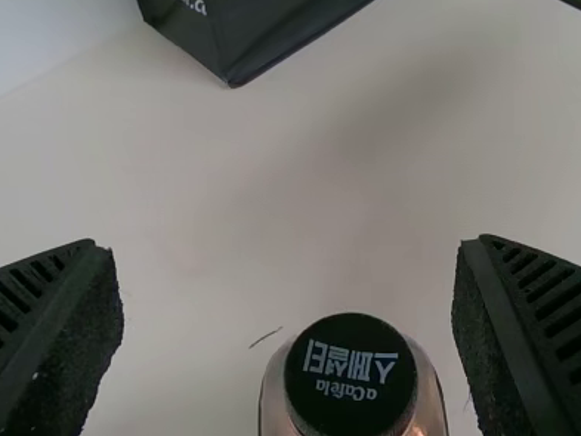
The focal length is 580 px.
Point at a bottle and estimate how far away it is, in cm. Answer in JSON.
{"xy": [352, 417], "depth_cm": 15.8}
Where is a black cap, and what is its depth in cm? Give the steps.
Pixel: (349, 377)
Opposite edges: (286, 385), (416, 385)
Apparent size = 416 - 286 = 130 px
True size ≈ 3.7 cm
Depth = focal length · true size / apparent size = 580 · 3.7 / 130 = 16.5 cm
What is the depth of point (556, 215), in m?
0.391
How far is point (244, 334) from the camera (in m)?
0.351
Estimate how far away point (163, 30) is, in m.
0.513
